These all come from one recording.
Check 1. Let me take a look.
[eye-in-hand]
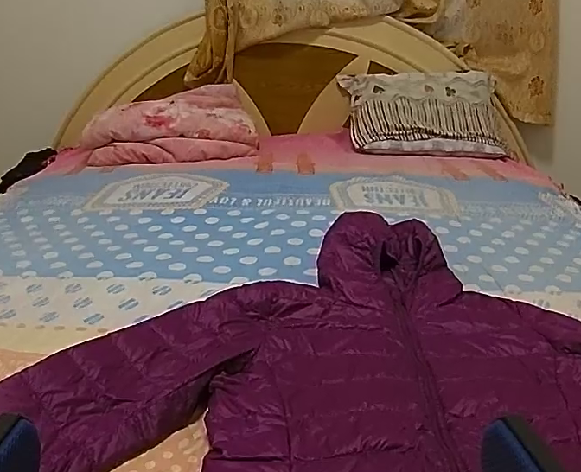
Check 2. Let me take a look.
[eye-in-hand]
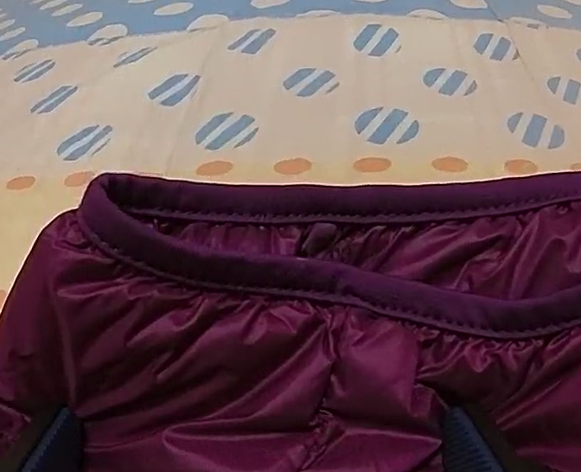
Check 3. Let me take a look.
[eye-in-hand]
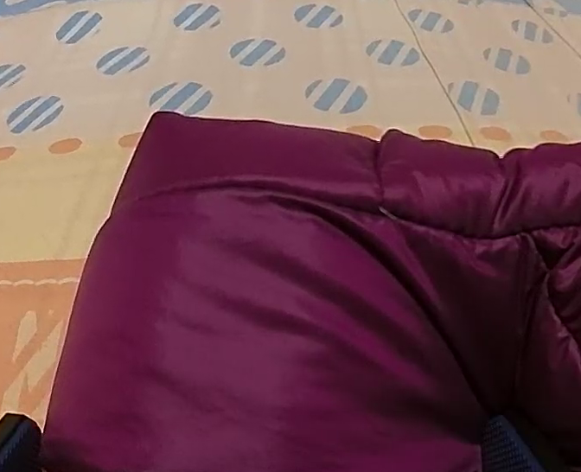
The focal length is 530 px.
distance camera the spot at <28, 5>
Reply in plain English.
I'd estimate 1.1 feet.

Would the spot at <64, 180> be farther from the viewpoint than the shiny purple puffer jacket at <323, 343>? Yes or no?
yes

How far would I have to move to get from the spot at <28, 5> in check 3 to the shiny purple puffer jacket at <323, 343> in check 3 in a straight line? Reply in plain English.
Around 1.2 feet, point to point.

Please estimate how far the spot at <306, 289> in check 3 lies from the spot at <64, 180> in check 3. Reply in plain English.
It's about 0.5 feet.

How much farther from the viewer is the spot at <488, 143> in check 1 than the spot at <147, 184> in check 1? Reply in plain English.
It's 1.3 feet deeper.

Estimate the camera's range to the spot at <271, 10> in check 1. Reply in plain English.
6.2 feet from the camera.

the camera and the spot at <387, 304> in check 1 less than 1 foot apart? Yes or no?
no

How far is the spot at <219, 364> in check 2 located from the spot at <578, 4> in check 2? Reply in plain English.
1.4 feet or so.

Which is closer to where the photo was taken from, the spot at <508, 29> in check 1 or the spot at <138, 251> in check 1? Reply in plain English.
Going with the spot at <138, 251> in check 1.

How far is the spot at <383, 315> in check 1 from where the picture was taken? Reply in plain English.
That's 2.2 feet.

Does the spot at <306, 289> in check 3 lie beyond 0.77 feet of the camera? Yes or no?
no

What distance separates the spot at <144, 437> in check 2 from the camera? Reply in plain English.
It's about 0.3 feet away.

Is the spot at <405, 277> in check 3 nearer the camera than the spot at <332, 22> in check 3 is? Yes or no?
yes

